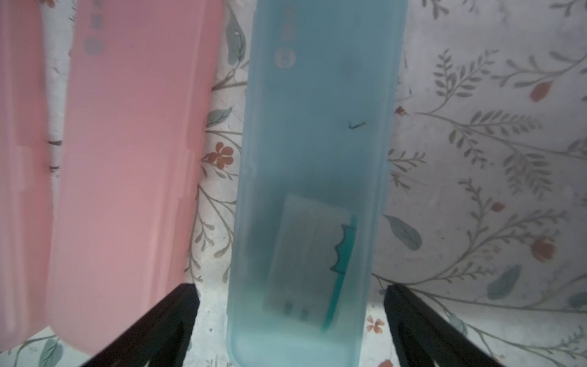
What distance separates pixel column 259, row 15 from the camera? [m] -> 0.122 m.
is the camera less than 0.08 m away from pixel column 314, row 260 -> No.
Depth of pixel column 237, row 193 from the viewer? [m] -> 0.129 m.
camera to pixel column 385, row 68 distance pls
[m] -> 0.118 m.
